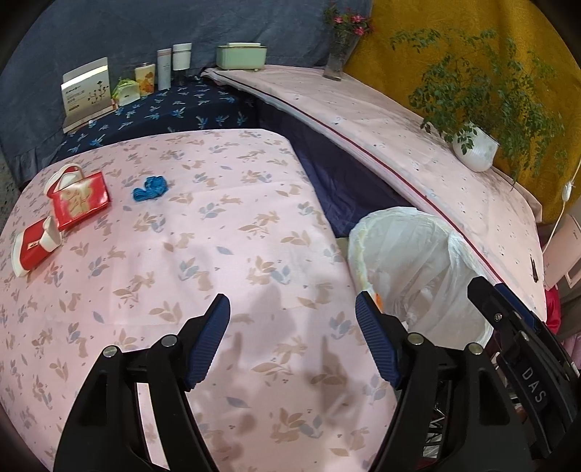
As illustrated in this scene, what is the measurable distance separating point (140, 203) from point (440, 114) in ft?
2.474

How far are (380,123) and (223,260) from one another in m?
0.557

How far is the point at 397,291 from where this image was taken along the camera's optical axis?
0.430 m

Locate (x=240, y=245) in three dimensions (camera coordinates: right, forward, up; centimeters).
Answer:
(-5.7, 24.5, -1.1)

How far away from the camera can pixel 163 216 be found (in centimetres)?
25.0

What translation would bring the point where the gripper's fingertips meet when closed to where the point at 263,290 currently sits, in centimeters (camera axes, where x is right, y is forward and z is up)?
(-2.7, 8.7, -1.9)

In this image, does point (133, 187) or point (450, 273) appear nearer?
point (133, 187)

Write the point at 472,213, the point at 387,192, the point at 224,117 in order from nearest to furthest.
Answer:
the point at 472,213
the point at 387,192
the point at 224,117

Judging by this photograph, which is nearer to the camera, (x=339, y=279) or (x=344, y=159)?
(x=339, y=279)

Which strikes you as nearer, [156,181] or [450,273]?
[156,181]

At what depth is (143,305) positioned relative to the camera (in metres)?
0.179

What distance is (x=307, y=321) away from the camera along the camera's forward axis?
20.3cm

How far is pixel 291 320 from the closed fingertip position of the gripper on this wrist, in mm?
85

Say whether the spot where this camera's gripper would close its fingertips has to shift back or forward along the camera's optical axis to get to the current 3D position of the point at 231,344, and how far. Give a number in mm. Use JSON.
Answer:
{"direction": "forward", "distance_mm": 47}

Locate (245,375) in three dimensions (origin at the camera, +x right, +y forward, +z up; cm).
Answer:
(-4.0, 16.3, -12.0)

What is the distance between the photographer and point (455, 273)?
308 mm

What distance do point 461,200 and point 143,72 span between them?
3.589ft

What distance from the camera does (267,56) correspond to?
0.846 metres

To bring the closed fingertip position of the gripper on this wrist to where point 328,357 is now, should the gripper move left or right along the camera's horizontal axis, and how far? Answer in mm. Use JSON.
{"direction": "right", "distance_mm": 34}

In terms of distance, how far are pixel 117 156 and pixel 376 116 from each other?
67.7 cm

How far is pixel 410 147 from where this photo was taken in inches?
18.56

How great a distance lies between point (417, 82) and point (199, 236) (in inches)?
42.29

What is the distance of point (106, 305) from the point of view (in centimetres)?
16.5

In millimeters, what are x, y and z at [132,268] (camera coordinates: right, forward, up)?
(-174, 199, -36)

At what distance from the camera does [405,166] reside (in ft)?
1.220

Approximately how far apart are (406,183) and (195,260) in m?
0.362

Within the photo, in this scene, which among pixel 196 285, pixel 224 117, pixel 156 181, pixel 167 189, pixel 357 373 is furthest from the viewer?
pixel 224 117
